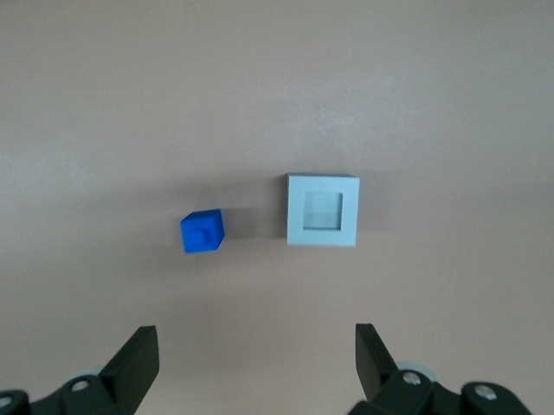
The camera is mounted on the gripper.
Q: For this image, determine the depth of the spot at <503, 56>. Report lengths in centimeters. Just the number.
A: 46.8
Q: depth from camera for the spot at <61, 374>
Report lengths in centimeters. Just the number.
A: 54.9
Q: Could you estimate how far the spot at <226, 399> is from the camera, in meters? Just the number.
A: 0.557
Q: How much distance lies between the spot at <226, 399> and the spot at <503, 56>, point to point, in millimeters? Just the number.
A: 681
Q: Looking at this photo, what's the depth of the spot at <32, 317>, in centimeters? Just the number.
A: 53.2
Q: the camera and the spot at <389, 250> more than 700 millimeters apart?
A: no
